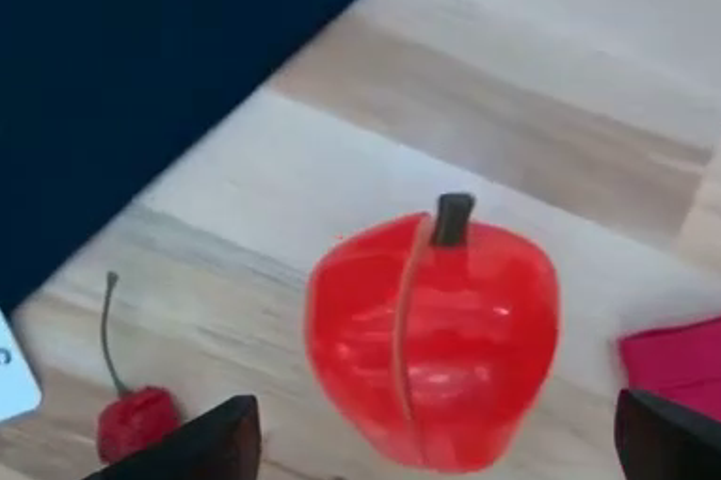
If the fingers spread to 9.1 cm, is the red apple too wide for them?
nope
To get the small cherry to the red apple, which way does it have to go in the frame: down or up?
up
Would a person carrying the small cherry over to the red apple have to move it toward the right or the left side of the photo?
right
